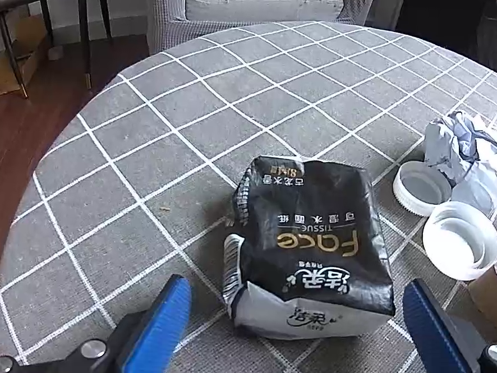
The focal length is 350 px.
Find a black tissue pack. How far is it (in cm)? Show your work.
Location: (308, 251)
Edge pixels: (224, 247), (385, 247)
Apparent size = 385 - 224 = 161 px
Physical size ~ 5.9 cm
Depth = focal length * physical size / apparent size = 350 * 5.9 / 161 = 12.8 cm
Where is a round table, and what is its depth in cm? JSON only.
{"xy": [185, 133], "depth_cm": 18.1}
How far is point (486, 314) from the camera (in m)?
0.13
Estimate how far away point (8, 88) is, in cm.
101.3
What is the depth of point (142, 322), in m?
0.08
